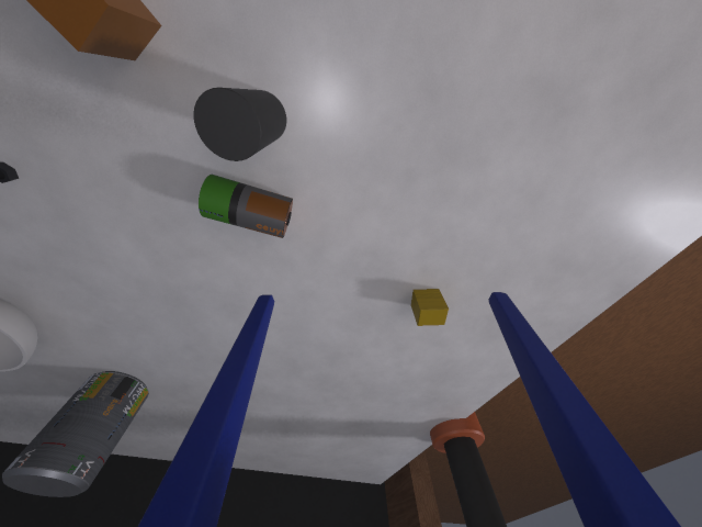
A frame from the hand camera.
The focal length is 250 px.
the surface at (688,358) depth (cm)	169.3
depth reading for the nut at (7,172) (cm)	18.9
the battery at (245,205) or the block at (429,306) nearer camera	battery
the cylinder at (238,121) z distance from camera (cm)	12.2
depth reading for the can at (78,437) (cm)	27.4
